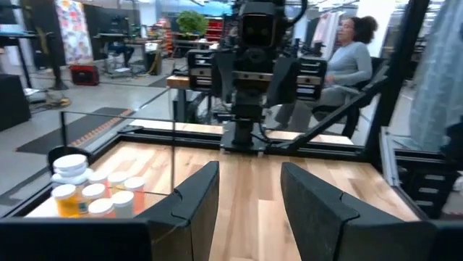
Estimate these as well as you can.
horizontal and vertical fingertip correction for the small bottle at <123, 198>: Left: 16.0 centimetres, then down: 13.7 centimetres
the small bottle at <123, 198> along-axis distance ahead of gripper: 17.1 centimetres
